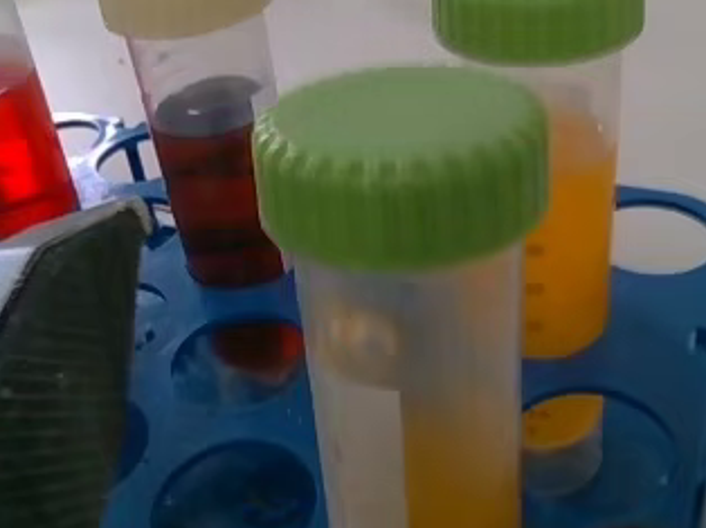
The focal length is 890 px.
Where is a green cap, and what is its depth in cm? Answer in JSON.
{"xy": [399, 169], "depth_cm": 9.1}
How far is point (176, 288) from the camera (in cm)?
20.6
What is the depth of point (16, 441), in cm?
6.9
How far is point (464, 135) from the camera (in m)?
0.097
